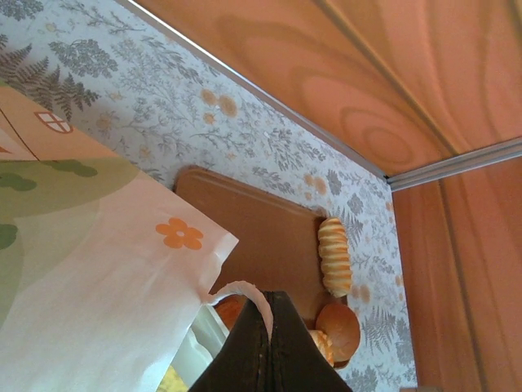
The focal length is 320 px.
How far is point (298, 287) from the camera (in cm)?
53.3
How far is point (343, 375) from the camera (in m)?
0.560
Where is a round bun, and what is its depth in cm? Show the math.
Pixel: (338, 322)
Edge pixels: (326, 305), (353, 353)
Span in the image = sqrt((353 - 326)^2 + (353 - 305)^2) = 55 px
Physical span: about 8.7 cm
Depth = focal length * physical span / span in the image = 320 * 8.7 / 55 = 50.6 cm
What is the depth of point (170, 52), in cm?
48.0
